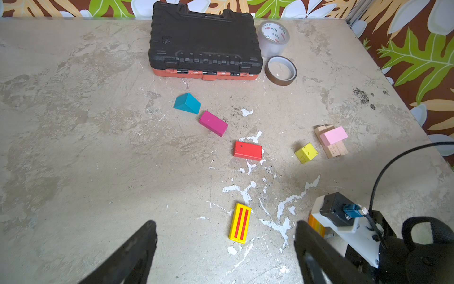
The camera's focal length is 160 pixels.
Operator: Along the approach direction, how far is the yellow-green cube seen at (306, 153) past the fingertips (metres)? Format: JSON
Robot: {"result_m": 0.235}
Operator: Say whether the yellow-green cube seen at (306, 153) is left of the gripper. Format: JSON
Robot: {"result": false}
